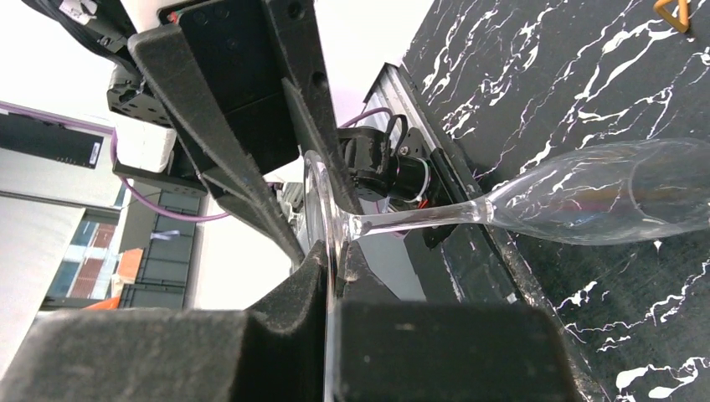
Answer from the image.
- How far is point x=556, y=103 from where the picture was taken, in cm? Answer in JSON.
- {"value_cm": 35.5}
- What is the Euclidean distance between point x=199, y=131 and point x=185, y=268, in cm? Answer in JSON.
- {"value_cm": 242.0}
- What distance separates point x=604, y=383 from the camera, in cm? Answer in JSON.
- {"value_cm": 27.1}
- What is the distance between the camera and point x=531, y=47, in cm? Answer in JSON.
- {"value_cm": 39.5}
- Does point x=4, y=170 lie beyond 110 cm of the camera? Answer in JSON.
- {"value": true}
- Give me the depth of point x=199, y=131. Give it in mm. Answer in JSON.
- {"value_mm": 162}
